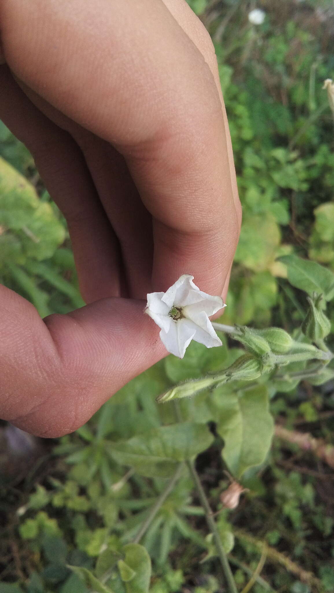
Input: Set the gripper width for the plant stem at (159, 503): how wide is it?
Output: 0.2 centimetres
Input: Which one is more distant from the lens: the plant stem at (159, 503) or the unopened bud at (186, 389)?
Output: The plant stem
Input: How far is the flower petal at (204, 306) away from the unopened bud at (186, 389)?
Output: 2.1 centimetres
